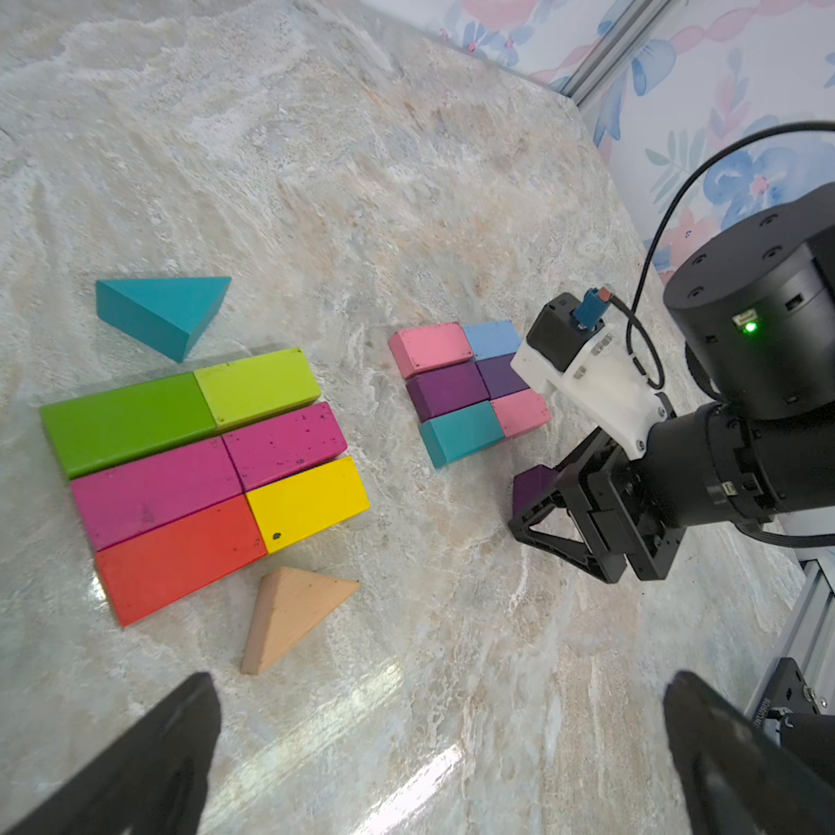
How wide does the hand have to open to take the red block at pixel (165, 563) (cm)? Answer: 2.9 centimetres
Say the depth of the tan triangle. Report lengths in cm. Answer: 20.8 centimetres
